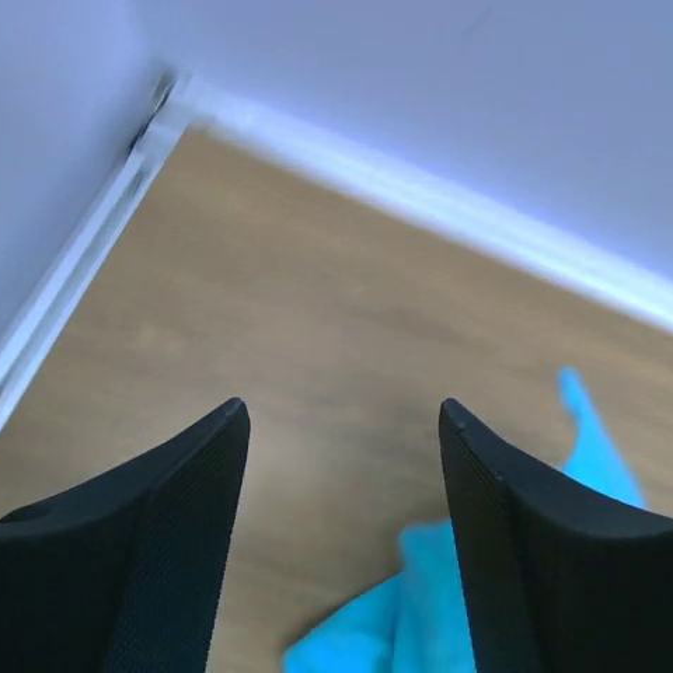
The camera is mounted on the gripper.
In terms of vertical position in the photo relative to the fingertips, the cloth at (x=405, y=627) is further down.
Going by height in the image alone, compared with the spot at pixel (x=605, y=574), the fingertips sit higher.
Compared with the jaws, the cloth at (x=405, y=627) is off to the right.
